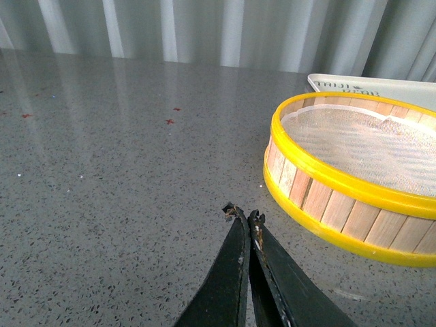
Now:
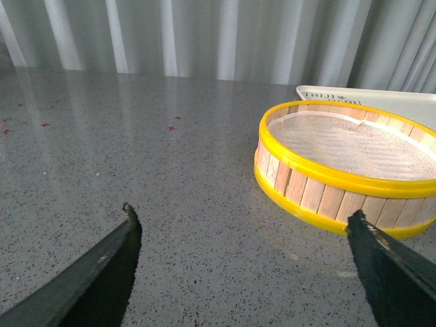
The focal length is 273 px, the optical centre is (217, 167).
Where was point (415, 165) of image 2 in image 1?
out of view
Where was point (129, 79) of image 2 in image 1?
[124, 64]
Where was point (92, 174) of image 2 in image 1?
[75, 176]
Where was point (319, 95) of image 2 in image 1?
[332, 84]
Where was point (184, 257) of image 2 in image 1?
[181, 289]
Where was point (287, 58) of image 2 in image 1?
[297, 44]
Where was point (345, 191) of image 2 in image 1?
[380, 209]
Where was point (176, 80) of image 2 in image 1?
[176, 65]
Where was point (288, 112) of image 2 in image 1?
[303, 106]
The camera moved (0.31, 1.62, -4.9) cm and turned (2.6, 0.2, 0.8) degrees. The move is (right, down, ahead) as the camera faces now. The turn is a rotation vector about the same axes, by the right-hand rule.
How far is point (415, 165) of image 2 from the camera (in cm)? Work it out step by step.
Match in image 1: out of view, so can't triangulate
Depth by eye ~ 33.0 cm
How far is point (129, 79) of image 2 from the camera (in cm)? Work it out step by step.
Match in image 1: (124, 64)
Lens distortion: small
Corrected for the turn = (124, 64) rotated by (-2.6, -0.2, -0.8) degrees = (123, 79)
Shift in x = 123 - 129 = -6 px, too small to triangulate
Depth by eye ~ 72.1 cm
